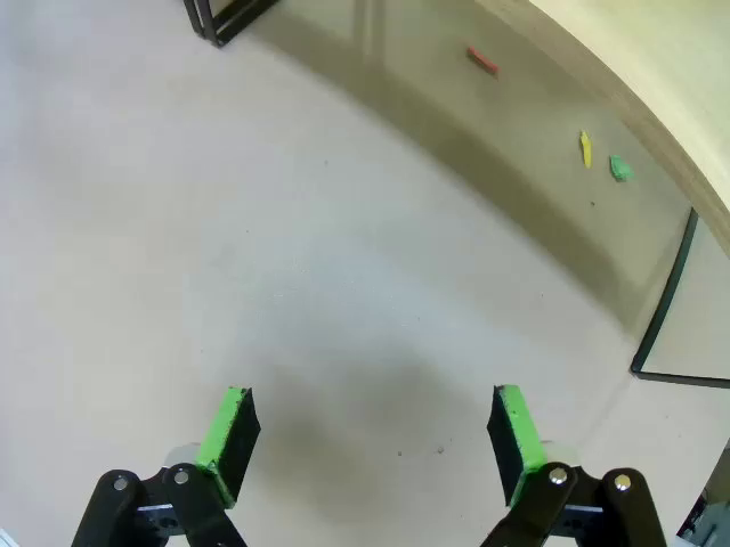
The point at (529, 128) is at a depth of 27.4 cm.
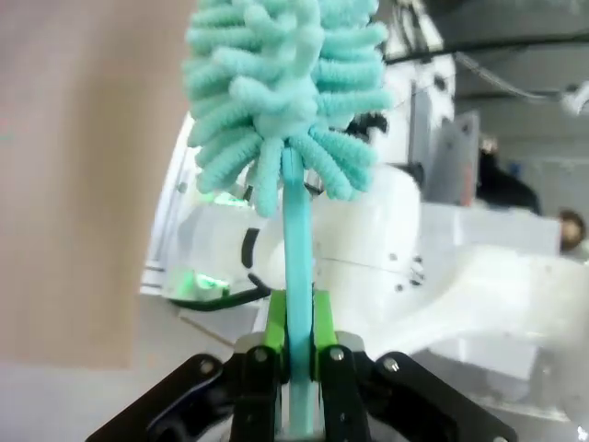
The point at (155, 95) is at a depth of 39.0 cm.
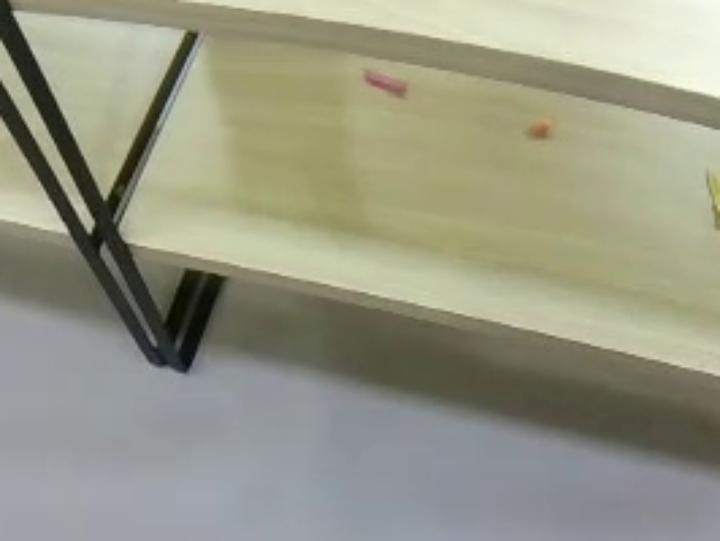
The point at (220, 31) is at a depth of 31.7 cm.
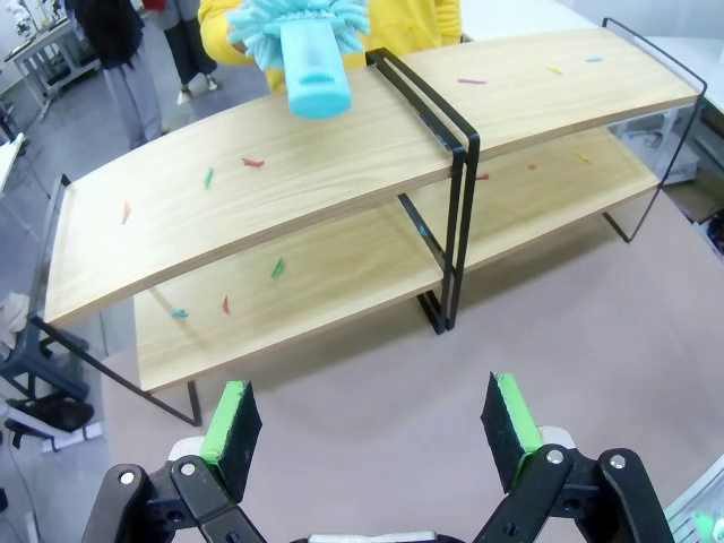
The point at (617, 455) is at a depth of 8.4 cm.
